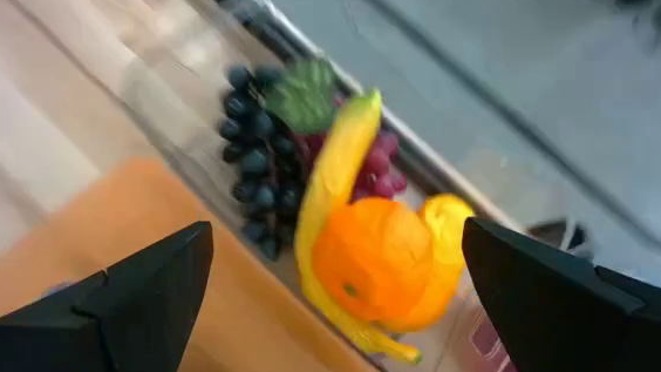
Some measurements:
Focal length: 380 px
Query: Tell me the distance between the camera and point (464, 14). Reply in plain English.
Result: Point (464, 14) lies at roughly 71.1 inches from the camera.
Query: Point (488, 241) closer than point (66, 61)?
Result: yes
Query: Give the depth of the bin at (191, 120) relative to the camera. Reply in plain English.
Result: The camera's distance to the bin at (191, 120) comes out to 12.3 inches.
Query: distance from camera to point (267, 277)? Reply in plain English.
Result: From where the picture was taken, point (267, 277) is about 11.2 inches away.
